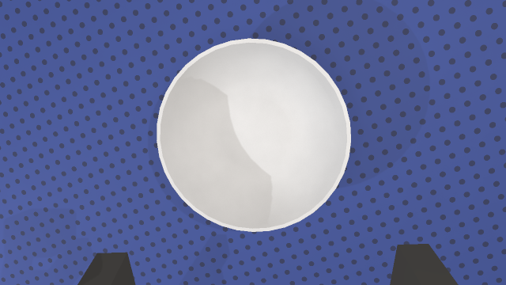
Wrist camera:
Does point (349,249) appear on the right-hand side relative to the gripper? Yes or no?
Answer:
Yes.
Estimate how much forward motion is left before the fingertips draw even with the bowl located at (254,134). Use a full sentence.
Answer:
The approach depth from the fingertips to the bowl is about 18.6 cm.
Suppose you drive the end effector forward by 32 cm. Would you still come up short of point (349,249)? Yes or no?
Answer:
No.
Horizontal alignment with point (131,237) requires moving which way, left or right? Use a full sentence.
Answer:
The side of the gripper that point (131,237) is on is the left.
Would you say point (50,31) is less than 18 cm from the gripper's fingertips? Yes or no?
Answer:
No.
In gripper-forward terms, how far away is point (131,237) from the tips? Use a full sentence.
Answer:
The forward offset of point (131,237) from the gripper's fingertips along the approach axis is 17.6 cm.
